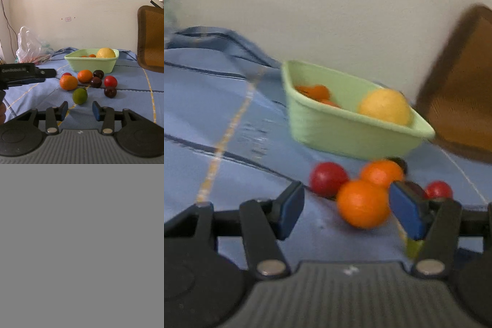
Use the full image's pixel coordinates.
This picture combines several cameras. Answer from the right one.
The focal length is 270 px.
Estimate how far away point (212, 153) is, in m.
0.195
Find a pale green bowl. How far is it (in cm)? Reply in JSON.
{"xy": [344, 132], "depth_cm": 25.7}
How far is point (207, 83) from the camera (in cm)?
29.6
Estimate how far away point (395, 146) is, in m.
0.284
